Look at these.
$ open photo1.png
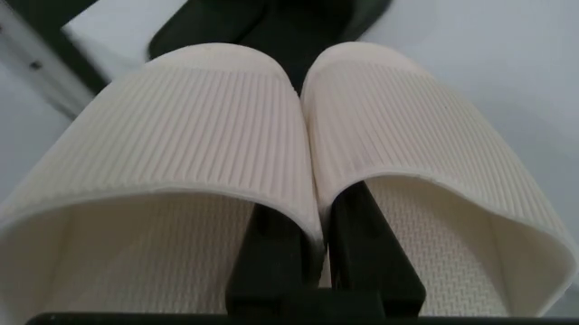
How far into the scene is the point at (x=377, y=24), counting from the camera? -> 41.5 centimeters
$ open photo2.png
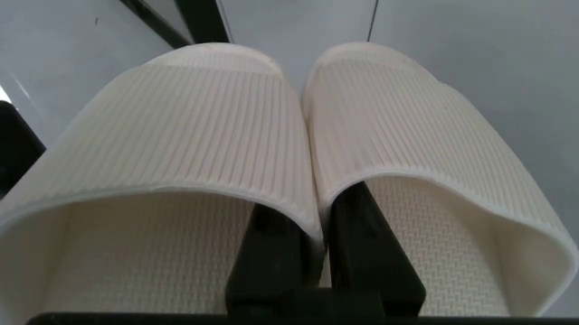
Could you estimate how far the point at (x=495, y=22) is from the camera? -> 36.3 centimeters
